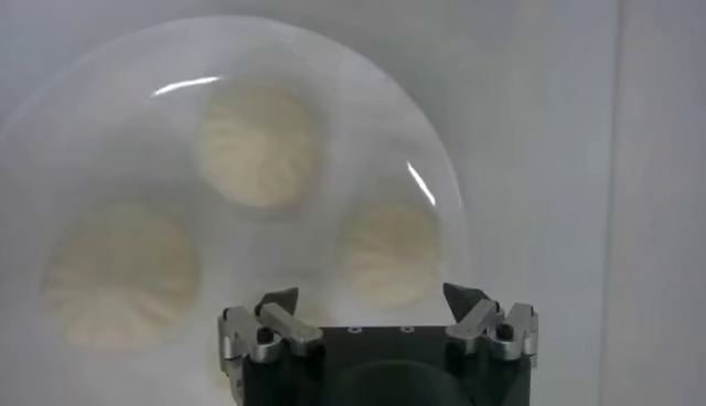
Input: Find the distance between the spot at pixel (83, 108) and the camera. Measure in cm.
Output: I'd estimate 20.5 cm.
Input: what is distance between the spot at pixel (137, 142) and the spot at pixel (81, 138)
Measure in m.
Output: My estimate is 0.028 m.
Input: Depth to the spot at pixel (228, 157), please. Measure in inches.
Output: About 9.6 in.
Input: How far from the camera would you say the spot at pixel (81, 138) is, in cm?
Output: Somewhere near 20.8 cm.
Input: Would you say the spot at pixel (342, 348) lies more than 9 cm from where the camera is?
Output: Yes.
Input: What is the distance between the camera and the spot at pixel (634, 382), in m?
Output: About 0.373 m from the camera.
